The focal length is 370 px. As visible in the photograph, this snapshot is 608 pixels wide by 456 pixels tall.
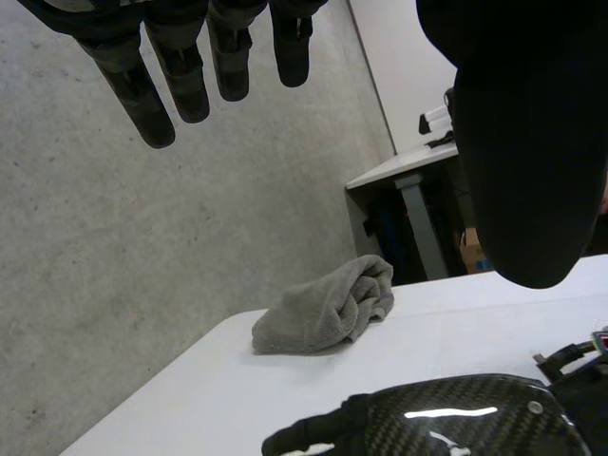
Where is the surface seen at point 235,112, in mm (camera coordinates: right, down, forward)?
(-216, -367, 1149)

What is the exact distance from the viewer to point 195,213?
0.913m

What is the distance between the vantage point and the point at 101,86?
2.516 ft

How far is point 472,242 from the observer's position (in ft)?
5.810

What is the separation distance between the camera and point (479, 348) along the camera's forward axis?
17.45 inches

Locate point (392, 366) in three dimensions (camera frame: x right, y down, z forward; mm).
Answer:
(111, 170, 469)

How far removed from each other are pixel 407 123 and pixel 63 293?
7.603ft

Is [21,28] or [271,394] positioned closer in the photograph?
[271,394]

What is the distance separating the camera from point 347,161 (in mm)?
1856

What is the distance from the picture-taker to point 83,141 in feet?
2.326

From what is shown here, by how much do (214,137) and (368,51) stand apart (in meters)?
1.830

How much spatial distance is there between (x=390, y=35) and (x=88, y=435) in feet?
8.361

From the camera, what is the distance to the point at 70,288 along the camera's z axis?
63.1 cm

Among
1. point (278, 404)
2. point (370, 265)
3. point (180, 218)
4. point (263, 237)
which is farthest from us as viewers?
point (263, 237)

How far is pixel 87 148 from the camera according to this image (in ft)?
2.339

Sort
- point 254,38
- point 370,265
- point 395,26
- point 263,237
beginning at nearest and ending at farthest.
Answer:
point 370,265, point 263,237, point 254,38, point 395,26

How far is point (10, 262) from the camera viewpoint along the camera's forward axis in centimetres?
56.6

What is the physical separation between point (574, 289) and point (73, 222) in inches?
31.21

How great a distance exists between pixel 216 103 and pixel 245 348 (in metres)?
0.719

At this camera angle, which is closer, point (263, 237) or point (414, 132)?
point (263, 237)

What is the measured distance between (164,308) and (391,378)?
520mm

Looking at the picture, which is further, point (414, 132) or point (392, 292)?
point (414, 132)

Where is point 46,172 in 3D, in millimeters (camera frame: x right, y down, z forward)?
(-447, -102, 638)
